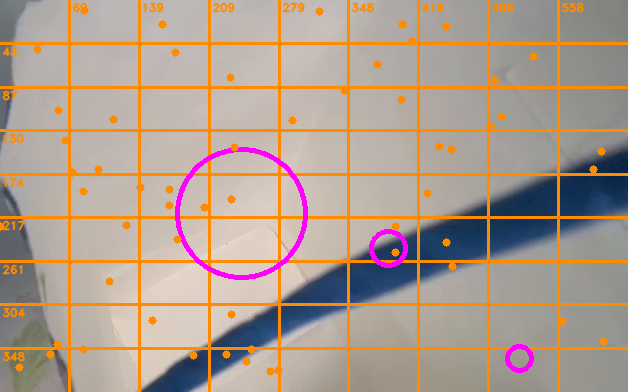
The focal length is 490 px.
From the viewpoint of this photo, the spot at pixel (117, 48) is 13.0cm away.
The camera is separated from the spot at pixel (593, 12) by 16.6cm.
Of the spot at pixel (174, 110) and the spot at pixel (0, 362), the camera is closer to the spot at pixel (174, 110).
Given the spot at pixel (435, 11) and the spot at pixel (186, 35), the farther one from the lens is the spot at pixel (435, 11).
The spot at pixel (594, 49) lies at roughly 16.9cm from the camera.
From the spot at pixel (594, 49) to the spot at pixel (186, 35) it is 11.5cm.
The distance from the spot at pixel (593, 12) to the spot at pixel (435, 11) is 4.6cm.
